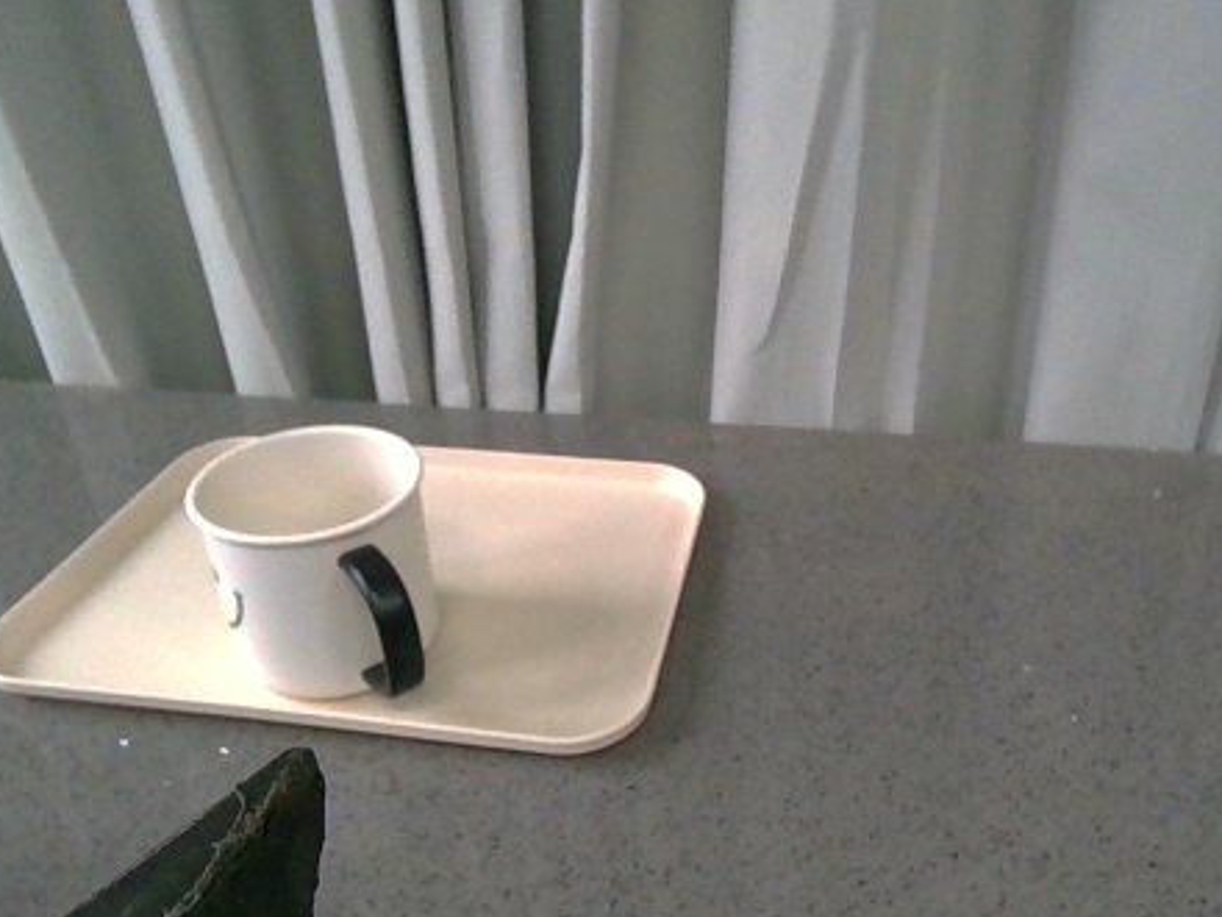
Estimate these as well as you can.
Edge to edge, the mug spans 8.3 cm.
